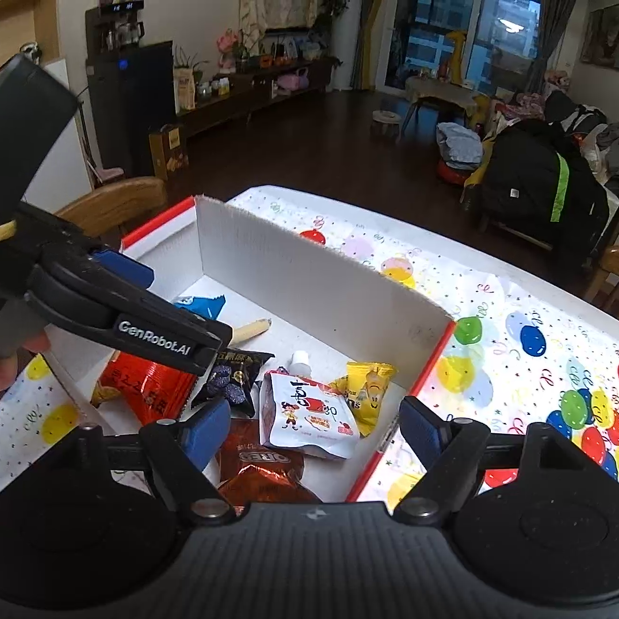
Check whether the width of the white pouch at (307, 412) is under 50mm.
no
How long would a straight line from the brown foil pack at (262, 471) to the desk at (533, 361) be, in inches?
13.0
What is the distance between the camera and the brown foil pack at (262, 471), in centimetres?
22.1
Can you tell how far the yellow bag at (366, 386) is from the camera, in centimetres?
29.1
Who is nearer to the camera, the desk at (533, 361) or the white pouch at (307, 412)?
white pouch
